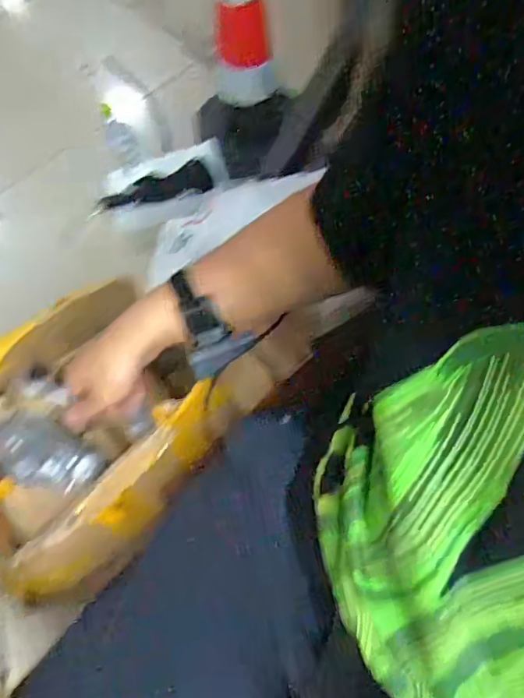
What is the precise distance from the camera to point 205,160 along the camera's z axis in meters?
1.395

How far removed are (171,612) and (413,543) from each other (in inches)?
15.07

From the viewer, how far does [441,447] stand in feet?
0.995

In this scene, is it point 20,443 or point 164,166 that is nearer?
point 20,443

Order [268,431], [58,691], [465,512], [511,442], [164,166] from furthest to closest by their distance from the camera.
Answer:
[164,166] > [268,431] > [58,691] > [465,512] > [511,442]

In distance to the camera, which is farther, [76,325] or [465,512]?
[76,325]

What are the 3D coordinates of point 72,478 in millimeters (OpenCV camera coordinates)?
(-234, 160, 676)

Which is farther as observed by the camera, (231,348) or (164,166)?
(164,166)

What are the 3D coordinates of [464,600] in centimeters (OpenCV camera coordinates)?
(11.6, 14.4, 31.3)

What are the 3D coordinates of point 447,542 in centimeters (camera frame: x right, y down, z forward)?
(10.6, 11.0, 31.2)

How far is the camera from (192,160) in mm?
1388

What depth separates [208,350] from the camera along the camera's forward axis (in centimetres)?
54.5

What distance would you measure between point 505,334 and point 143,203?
1.266 m

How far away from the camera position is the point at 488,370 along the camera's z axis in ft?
0.896

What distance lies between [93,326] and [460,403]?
1.903 feet

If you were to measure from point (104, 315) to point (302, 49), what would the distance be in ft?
3.054

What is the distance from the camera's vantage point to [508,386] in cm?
26.6

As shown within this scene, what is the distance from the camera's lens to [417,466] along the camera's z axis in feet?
1.028

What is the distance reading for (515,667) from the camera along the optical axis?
0.316 metres

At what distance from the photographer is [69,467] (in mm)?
689

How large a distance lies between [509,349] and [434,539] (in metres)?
0.124

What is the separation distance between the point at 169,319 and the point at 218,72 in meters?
1.404

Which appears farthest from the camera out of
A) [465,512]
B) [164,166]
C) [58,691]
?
[164,166]
